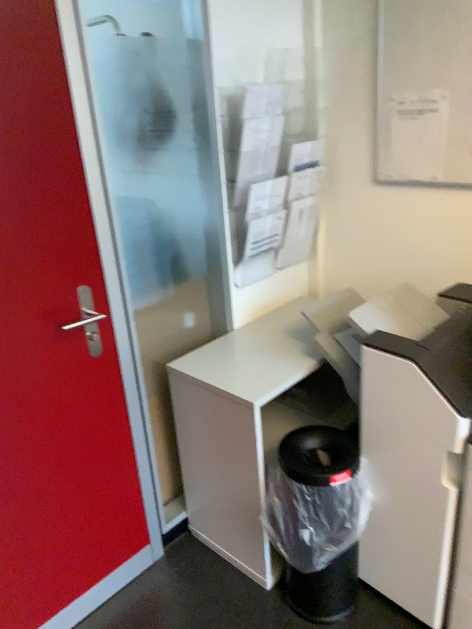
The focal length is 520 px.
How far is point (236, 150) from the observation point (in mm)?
1804

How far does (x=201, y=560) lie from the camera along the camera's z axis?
78.5 inches

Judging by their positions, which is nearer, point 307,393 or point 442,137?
point 442,137

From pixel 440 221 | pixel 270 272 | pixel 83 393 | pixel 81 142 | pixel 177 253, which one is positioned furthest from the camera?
pixel 177 253

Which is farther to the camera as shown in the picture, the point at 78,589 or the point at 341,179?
the point at 341,179

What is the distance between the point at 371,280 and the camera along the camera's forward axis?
7.21 feet

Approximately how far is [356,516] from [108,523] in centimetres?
83

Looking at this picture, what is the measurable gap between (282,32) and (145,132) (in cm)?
64

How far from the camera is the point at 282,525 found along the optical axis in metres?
1.62

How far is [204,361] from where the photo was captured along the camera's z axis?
1845mm

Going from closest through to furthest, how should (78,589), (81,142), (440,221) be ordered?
(81,142) → (78,589) → (440,221)

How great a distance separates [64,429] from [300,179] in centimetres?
124

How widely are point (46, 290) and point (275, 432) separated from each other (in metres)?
1.01

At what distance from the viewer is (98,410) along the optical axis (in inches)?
65.2

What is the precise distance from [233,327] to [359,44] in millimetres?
1158

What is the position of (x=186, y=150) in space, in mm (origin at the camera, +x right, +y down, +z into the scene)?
(-170, -558, 1844)

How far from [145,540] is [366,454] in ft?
2.95

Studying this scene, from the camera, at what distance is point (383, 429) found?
1.53 m

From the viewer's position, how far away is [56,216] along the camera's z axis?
1.41 meters

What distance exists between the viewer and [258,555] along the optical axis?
182 cm

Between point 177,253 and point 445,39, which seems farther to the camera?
point 177,253

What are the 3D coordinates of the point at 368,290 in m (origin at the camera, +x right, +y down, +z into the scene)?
(0.57, -0.07, 2.21)

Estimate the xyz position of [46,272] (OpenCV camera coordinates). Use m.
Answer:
(-0.52, -0.10, 1.43)
